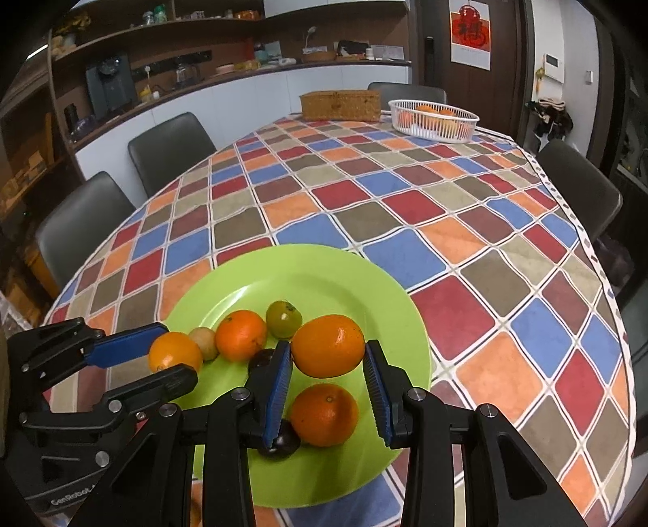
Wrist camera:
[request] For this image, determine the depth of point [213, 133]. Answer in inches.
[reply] 41.2
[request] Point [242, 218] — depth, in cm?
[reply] 32.4
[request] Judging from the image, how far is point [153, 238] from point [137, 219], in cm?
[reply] 13.9
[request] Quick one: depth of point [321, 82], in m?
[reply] 1.394
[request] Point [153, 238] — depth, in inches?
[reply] 12.8
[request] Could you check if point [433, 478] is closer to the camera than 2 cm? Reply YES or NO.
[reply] NO
